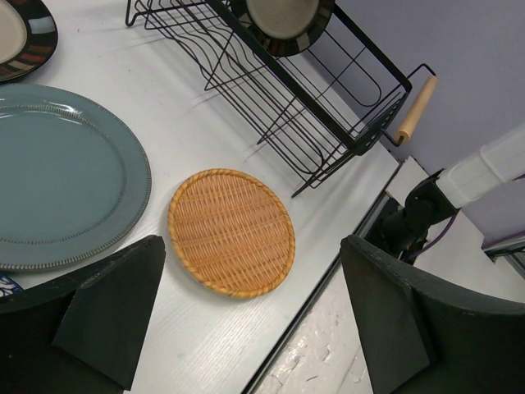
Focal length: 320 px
Going by the photo, to move the orange wicker plate at [232, 231] to where the teal plate at [66, 177] is, would you go right or left?

Left

Would a 0.082 metres forward shift leave the gripper's fingertips beyond the teal plate at [66, 177]? Write 1 for yes and 0 for no.

0

